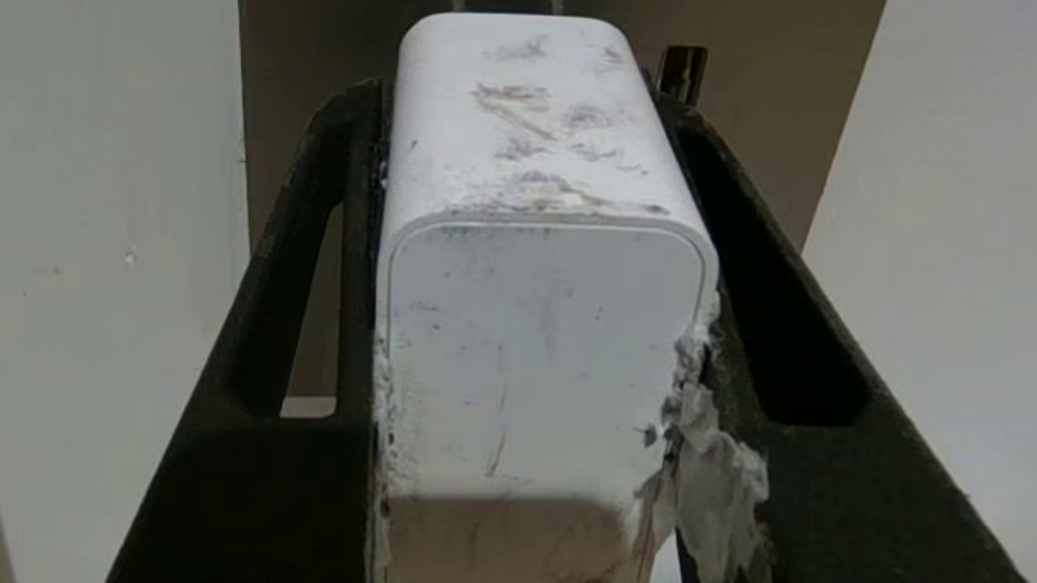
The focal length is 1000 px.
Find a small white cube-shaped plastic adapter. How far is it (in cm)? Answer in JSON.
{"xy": [546, 247], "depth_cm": 9.2}
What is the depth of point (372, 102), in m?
0.130
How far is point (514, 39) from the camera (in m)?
0.122
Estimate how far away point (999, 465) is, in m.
0.211
